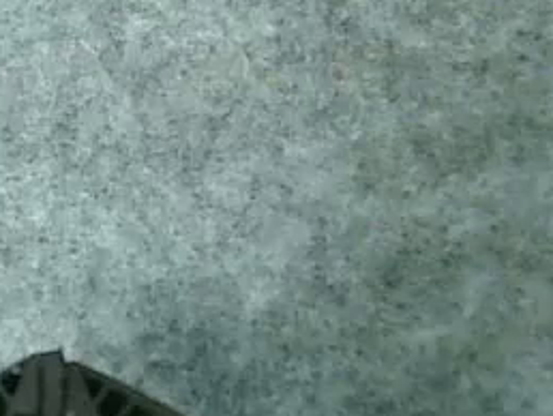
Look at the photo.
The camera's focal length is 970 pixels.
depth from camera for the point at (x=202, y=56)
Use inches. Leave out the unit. 7.2
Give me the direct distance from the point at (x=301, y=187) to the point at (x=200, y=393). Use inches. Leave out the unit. 1.6
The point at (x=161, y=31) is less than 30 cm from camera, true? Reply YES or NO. YES
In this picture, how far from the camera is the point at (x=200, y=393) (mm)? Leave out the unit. 161
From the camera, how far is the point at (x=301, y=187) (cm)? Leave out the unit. 17.5
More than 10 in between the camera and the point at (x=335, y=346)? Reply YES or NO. NO
